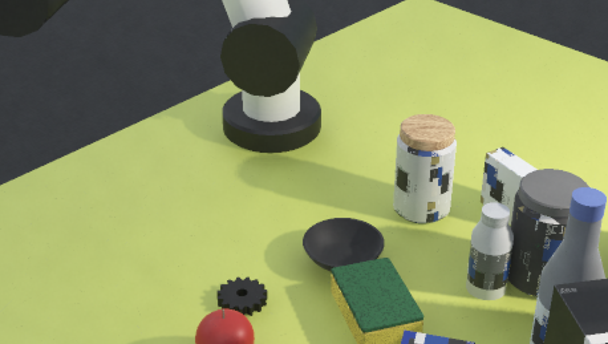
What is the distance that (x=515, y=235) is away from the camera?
107.7 cm

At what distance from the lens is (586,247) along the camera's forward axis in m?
0.869

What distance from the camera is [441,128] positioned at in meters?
1.171

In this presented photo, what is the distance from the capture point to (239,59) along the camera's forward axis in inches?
50.86

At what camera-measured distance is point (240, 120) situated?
1359mm

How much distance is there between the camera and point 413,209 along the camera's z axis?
119.9 cm

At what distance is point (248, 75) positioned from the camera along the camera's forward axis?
130.2cm

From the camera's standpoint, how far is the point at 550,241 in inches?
41.20

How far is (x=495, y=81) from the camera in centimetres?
152.9
